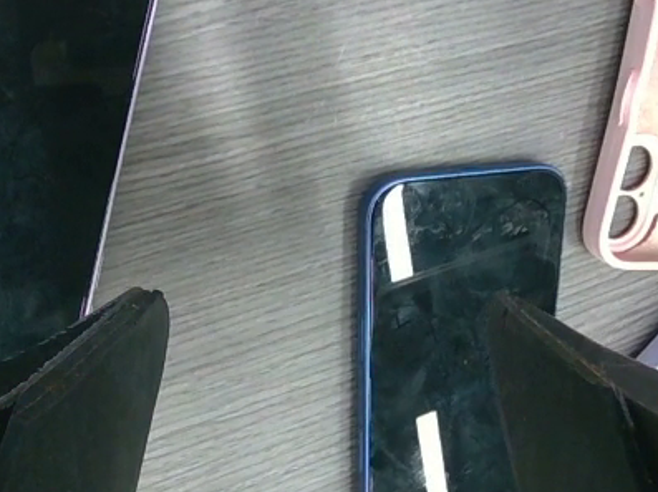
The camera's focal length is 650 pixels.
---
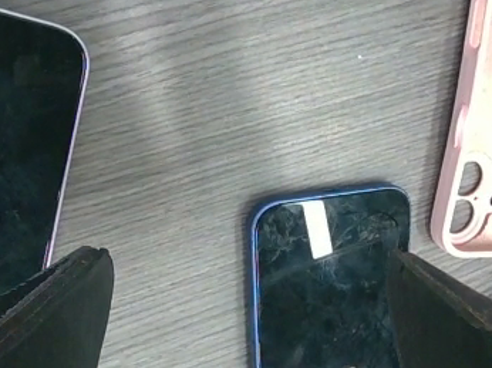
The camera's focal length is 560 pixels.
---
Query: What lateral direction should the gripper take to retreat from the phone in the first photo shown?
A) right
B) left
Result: B
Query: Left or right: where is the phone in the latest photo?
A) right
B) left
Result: A
